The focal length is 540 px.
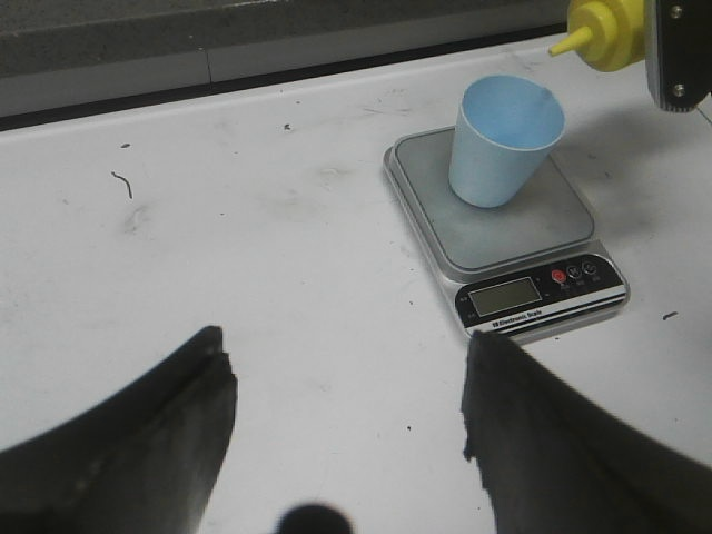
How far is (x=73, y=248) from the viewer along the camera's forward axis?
17.06 inches

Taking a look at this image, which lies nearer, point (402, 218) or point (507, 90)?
point (507, 90)

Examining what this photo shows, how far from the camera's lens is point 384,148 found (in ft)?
1.716

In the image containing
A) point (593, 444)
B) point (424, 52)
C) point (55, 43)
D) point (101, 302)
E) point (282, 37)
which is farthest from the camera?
point (424, 52)

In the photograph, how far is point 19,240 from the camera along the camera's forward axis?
433mm

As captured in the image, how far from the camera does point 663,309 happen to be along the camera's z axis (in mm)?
450

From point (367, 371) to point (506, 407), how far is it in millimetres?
308

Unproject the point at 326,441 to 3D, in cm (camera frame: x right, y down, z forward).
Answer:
(-2.0, 13.5, 37.1)

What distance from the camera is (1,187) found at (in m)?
0.459

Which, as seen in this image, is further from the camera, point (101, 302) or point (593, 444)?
point (101, 302)

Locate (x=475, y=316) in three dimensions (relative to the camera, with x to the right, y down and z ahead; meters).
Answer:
(0.089, 0.055, 0.408)

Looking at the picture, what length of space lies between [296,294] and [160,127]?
21.7cm

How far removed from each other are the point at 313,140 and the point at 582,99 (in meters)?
0.296

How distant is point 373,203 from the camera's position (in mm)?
486

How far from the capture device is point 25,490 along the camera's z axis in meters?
0.062

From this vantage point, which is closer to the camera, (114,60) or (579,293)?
(579,293)

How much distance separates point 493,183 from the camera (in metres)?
0.408

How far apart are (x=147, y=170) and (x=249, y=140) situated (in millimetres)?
95

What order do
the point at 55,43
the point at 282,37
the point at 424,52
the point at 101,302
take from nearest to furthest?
the point at 101,302, the point at 55,43, the point at 282,37, the point at 424,52

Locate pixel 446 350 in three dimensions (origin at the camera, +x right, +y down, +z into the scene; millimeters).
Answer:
(68, 82, 413)

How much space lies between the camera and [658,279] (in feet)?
1.531

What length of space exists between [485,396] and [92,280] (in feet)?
1.263

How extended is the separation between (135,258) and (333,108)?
9.41 inches
